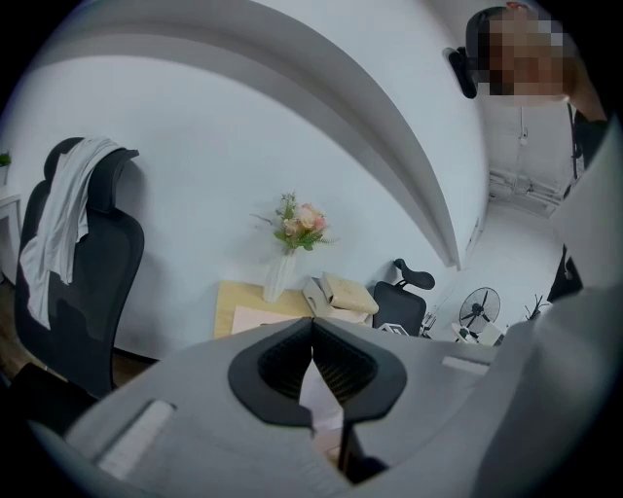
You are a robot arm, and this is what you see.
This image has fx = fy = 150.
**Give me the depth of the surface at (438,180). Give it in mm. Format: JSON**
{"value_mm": 550}

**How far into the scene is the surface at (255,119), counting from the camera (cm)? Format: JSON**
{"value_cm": 32.8}

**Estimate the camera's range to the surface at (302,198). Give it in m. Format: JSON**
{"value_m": 0.492}

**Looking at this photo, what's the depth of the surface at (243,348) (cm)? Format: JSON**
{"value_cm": 6.2}

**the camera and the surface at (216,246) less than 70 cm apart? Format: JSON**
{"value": true}

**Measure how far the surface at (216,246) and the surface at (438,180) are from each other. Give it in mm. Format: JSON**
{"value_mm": 987}

